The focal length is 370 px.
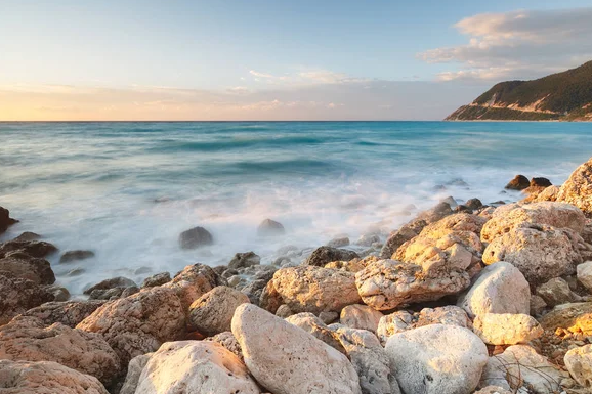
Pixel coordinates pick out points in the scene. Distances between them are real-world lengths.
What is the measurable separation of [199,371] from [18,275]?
20.7 ft

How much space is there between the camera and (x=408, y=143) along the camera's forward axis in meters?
39.8

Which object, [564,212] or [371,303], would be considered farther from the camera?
[564,212]

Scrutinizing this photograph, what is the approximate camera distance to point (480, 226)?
5.70 m

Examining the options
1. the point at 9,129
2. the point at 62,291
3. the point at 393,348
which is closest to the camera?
the point at 393,348

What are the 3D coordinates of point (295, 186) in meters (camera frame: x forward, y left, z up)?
(17.41, 0.02, 0.49)

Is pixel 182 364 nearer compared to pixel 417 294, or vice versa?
pixel 182 364

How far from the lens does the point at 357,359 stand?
281 cm

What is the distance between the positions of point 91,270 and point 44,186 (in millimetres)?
11446

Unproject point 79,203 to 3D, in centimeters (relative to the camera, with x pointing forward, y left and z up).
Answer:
(1391, 822, -23)

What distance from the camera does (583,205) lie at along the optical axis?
5799 mm

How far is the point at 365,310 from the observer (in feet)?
13.4

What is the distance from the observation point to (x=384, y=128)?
7960cm

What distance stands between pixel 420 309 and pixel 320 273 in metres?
1.26

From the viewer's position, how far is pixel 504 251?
4273 millimetres

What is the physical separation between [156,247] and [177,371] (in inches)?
307

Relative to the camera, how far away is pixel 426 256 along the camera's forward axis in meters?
4.06

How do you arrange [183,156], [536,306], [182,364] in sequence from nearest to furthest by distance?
[182,364], [536,306], [183,156]

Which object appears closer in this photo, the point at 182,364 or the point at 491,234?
the point at 182,364

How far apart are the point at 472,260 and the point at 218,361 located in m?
3.12

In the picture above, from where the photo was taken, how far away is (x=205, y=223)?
11.3 meters

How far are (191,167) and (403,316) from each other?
838 inches

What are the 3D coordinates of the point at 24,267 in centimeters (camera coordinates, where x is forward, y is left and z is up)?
(693, 514, -134)
